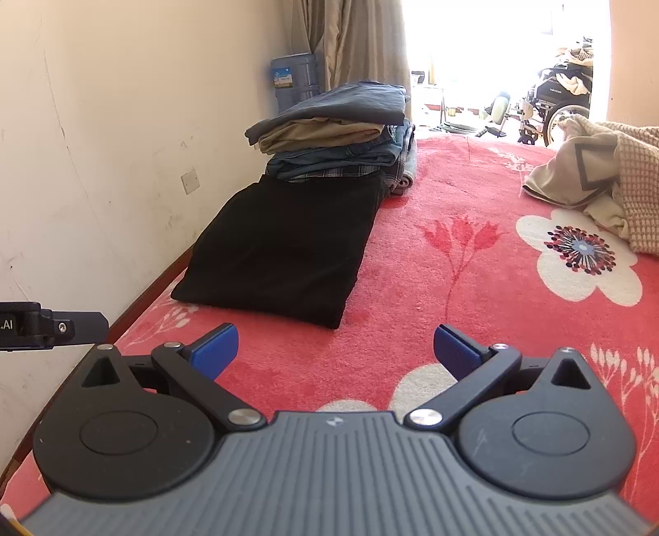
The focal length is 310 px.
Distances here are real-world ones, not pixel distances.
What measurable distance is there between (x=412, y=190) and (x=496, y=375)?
503mm

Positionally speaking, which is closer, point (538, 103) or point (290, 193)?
point (290, 193)

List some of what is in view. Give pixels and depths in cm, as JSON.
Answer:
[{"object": "folded black garment", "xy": [284, 248], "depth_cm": 38.0}, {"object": "red flowered blanket", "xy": [445, 256], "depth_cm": 39.8}]

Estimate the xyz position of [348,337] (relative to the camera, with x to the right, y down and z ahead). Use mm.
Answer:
(12, 77, 314)

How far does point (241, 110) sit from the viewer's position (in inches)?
54.84

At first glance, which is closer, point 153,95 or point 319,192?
point 319,192

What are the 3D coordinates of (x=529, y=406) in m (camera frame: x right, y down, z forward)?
(0.045, 0.034, 0.056)

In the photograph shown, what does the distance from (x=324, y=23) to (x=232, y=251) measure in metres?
1.596

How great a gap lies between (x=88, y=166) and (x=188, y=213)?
53.5 cm

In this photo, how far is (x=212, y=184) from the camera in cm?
134.0

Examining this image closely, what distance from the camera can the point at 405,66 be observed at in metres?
1.449

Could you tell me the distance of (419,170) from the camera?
604 millimetres

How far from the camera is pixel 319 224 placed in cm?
40.7

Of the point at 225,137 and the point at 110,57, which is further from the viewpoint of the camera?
the point at 225,137

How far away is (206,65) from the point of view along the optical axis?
108.3 centimetres

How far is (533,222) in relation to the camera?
0.434 metres

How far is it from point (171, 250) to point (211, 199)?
0.317 metres

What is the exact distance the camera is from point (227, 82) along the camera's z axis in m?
1.237
